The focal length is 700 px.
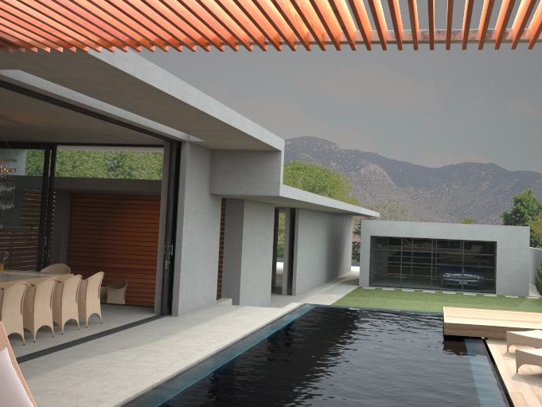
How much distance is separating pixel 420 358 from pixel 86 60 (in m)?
6.18

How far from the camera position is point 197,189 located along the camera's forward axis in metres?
14.0

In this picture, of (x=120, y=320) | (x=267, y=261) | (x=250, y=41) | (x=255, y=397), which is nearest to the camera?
(x=250, y=41)

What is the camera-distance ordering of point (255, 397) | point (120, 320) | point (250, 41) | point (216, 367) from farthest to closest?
point (120, 320) > point (216, 367) > point (255, 397) > point (250, 41)

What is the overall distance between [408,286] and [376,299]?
535 cm

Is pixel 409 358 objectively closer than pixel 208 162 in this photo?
Yes

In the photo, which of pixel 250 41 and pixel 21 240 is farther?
pixel 21 240

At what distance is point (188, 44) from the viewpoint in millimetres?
5164

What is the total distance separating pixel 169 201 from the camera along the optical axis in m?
13.2

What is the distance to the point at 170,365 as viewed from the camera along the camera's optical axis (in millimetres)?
8821

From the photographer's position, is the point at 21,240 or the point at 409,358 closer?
the point at 409,358

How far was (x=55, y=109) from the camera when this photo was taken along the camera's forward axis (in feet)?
33.0

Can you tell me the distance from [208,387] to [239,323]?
15.8 feet

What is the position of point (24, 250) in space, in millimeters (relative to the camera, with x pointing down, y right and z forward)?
(963, -5114, 14882)

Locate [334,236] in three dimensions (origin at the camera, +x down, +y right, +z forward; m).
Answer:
(1.54, 2.96, 32.67)

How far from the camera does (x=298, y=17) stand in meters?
4.65

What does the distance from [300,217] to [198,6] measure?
20181 mm

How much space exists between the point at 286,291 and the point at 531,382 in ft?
52.2

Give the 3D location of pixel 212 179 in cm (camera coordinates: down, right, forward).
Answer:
(-50, -120, 1467)

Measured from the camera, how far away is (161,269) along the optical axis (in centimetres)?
1333

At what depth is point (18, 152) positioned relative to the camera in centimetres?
1501

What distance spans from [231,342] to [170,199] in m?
3.54

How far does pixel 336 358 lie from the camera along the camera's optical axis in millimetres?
9702
